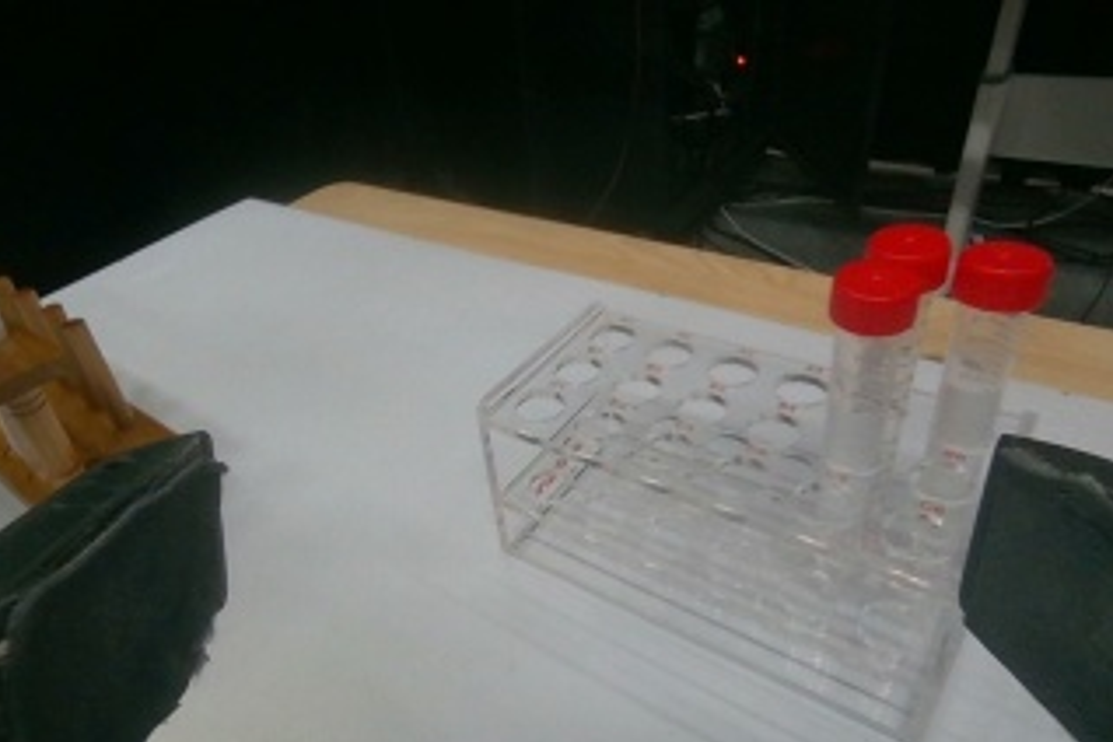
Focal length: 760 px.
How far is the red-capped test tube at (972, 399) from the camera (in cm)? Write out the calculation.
Actual size ≈ 6.8 cm
Endpoints: (948, 497), (1011, 242)
Apparent size = √((1011 - 948)² + (497 - 242)²) = 263 px
Depth = focal length × actual size / apparent size = 760 × 6.8 / 263 = 19.7 cm
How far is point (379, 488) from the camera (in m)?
0.341
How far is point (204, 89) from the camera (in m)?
1.262
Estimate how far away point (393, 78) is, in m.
1.562
